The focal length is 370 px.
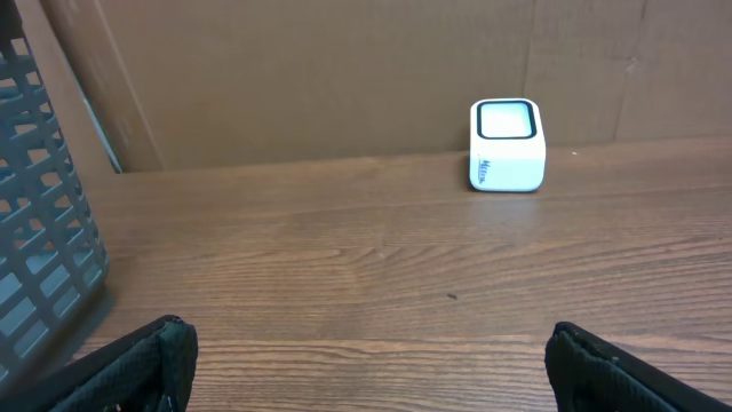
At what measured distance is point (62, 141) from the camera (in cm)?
29.9

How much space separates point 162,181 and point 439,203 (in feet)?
1.538

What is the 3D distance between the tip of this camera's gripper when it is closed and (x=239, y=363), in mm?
241

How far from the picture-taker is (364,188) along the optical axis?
531mm

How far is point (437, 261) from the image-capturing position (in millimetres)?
377

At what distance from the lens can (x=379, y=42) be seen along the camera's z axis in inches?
21.69

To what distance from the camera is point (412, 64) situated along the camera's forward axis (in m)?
0.561

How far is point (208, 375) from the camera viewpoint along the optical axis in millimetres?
287

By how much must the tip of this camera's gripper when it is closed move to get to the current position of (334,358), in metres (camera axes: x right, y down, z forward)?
(-0.025, 0.084, 0.194)

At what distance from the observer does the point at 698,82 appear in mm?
529

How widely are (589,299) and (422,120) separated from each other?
37.6 centimetres

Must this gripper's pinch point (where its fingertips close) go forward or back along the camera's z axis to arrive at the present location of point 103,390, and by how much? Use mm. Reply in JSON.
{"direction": "back", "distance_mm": 29}

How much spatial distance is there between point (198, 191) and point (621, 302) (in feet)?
1.828

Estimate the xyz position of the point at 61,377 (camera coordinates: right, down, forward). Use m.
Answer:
(-0.052, 0.029, 0.062)

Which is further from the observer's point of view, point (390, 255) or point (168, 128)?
point (168, 128)

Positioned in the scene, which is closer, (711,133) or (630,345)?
(630,345)

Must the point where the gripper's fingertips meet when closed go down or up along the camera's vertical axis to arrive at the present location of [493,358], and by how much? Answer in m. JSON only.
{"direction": "down", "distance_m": 0.079}

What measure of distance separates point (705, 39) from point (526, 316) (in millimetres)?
498

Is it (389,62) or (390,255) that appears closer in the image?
(390,255)

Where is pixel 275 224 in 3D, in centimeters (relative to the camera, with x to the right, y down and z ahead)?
(-11.7, 2.2, 46.9)

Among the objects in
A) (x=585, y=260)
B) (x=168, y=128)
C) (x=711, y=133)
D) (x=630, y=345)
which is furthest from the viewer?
(x=168, y=128)

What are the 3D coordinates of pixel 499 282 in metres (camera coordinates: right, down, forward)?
(0.122, 0.069, 0.343)

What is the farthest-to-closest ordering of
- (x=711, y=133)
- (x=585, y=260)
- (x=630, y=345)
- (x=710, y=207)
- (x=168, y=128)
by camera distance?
(x=168, y=128), (x=711, y=133), (x=710, y=207), (x=585, y=260), (x=630, y=345)

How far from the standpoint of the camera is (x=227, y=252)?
1.410 feet

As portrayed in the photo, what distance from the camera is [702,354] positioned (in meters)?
0.261

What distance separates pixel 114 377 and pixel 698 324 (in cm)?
37.3

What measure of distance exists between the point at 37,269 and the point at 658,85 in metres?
0.754
